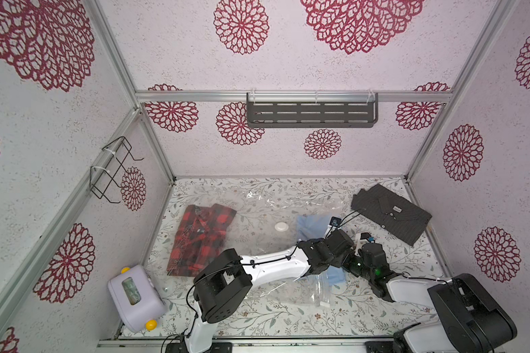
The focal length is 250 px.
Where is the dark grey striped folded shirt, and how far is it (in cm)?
(386, 208), 109.5 cm
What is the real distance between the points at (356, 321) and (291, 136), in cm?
76.4
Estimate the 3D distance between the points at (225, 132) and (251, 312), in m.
0.729
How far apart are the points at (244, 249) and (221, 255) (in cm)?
49.0
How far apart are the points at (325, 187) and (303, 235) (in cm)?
32.0
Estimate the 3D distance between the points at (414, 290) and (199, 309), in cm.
47.7
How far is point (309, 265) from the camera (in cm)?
59.6
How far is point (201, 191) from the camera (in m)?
1.186
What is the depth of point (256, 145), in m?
1.144
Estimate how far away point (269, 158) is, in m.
1.196
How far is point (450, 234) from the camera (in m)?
0.991
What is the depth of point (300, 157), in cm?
120.2
